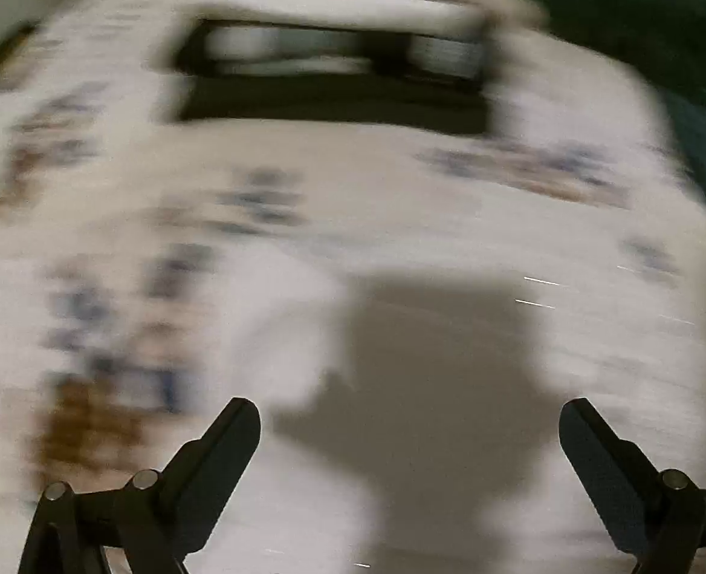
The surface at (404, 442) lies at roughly 19cm from the camera.
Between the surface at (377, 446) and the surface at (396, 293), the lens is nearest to the surface at (377, 446).
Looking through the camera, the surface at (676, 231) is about 25cm away.
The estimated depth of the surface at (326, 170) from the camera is 26cm.
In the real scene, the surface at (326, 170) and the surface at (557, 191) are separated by 18cm, point to point.
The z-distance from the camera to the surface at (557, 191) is 26cm.
